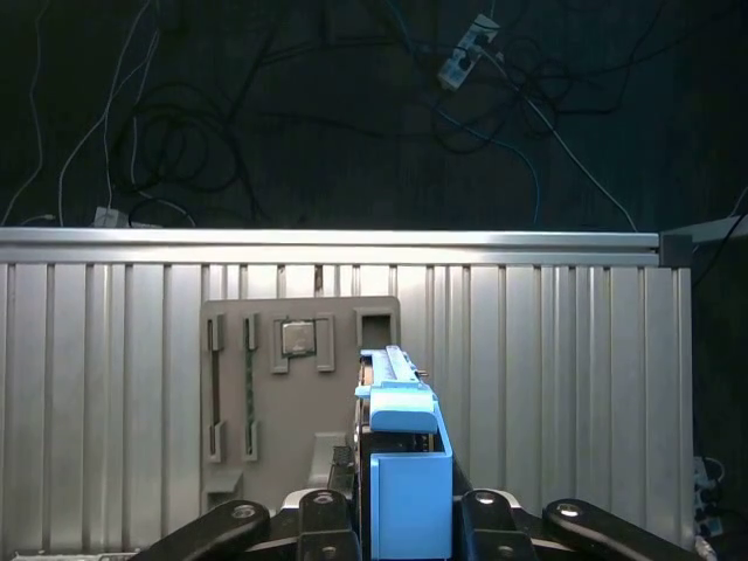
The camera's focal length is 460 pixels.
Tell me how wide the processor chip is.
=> 0.032 m
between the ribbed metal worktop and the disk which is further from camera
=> the ribbed metal worktop
